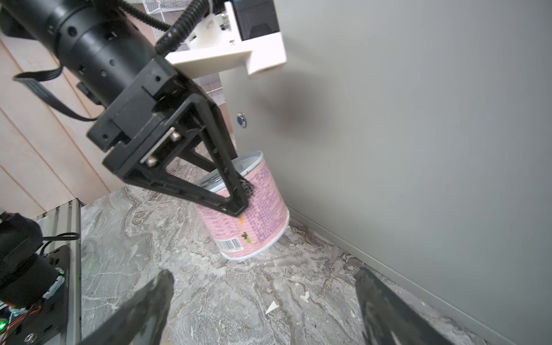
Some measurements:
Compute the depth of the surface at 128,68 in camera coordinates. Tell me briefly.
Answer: Maybe 12 centimetres.
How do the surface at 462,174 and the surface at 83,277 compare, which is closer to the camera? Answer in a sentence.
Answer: I'd say the surface at 462,174.
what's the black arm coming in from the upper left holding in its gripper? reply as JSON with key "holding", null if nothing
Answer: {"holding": "pink can"}
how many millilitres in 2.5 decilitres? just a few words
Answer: 250 millilitres
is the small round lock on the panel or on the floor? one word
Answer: Panel
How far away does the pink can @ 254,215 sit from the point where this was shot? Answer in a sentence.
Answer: It's roughly 15 centimetres from the lens.
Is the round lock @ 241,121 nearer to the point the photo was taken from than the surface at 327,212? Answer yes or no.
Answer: No.
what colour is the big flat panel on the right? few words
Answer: Light grey
